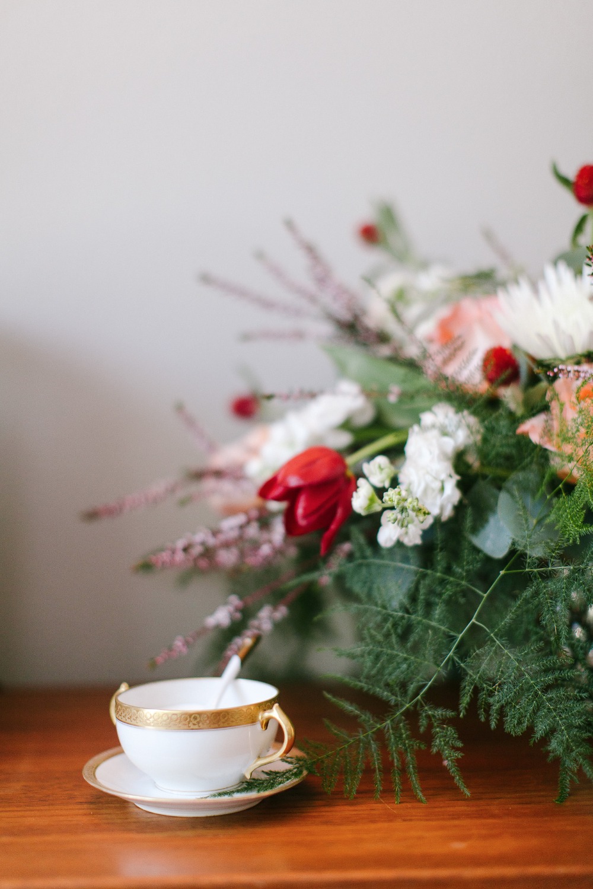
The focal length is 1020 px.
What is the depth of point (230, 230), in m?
0.965
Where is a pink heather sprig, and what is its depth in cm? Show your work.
Location: (167, 491)
Edges: (82, 516), (242, 470)
Apparent span = √((242 − 82)² + (516 − 470)²) = 166 px
True span ≈ 13.6 cm
Depth = focal length × true span / apparent span = 1020 × 13.6 / 166 = 83.6 cm
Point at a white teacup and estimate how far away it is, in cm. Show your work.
Location: (200, 730)
Edges: (117, 727), (293, 734)
Apparent span = √((293 − 117)² + (734 − 727)²) = 176 px
True span ≈ 10.0 cm
Depth = focal length × true span / apparent span = 1020 × 10.0 / 176 = 58.0 cm
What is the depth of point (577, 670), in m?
0.634
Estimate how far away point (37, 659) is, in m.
0.925
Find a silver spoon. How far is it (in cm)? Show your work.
Location: (234, 668)
Edges: (213, 709), (254, 636)
Apparent span = √((254 − 213)² + (709 − 636)²) = 84 px
True span ≈ 5.3 cm
Depth = focal length × true span / apparent span = 1020 × 5.3 / 84 = 64.4 cm
